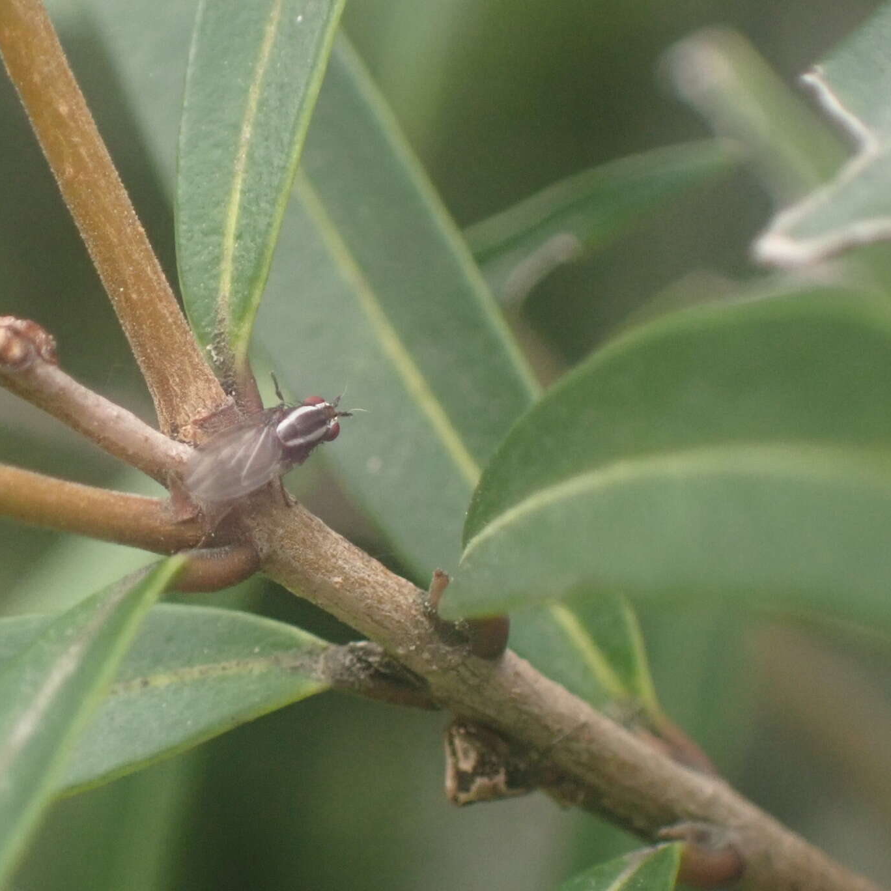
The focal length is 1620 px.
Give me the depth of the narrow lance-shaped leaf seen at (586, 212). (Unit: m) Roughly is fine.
0.10 m.

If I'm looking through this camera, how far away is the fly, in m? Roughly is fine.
0.06 m.

